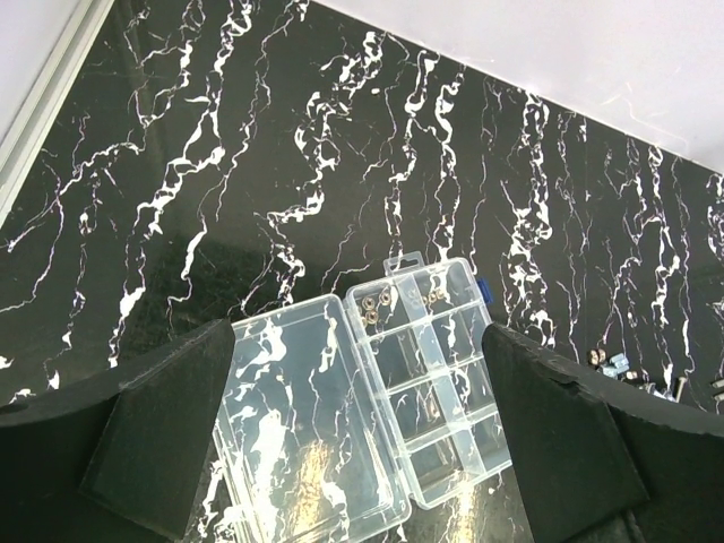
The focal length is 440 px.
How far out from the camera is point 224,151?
437 mm

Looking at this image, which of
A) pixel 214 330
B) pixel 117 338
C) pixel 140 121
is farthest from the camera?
pixel 140 121

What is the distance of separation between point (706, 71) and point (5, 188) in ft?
2.471

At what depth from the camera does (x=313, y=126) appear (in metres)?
0.478

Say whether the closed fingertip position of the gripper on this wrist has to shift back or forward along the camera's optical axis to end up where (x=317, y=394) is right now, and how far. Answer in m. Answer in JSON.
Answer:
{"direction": "forward", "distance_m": 0.250}

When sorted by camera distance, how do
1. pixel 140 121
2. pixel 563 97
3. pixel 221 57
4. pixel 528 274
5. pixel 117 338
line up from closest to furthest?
pixel 117 338
pixel 140 121
pixel 221 57
pixel 528 274
pixel 563 97

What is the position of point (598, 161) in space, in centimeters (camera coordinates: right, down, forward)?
(32.7, -15.9, 60.7)

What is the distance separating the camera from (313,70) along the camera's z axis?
0.498 metres

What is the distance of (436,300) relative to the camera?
465 mm

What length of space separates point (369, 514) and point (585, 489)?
347 millimetres

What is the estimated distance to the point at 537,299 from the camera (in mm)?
508

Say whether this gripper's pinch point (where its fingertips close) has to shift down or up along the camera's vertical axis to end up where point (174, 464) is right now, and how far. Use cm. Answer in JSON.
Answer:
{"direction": "down", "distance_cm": 2.6}

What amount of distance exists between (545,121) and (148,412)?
24.79 inches

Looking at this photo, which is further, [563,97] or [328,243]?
[563,97]

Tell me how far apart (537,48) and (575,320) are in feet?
1.100

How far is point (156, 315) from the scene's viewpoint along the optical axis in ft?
1.233

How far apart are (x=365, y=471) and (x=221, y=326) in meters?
0.305

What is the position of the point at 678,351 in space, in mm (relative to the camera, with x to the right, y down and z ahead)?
(400, 96, 555)

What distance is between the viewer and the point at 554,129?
1.958 feet

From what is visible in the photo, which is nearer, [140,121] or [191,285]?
[191,285]

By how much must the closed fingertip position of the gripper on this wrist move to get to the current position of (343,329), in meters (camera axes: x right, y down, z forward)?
(-0.018, 0.032, 0.275)

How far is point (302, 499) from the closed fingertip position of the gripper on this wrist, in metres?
0.285

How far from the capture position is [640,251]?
58.4cm

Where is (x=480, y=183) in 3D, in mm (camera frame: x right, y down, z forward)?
(140, -110, 529)

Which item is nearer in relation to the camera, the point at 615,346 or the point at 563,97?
the point at 615,346

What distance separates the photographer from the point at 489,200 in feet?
1.725

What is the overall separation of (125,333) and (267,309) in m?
0.119
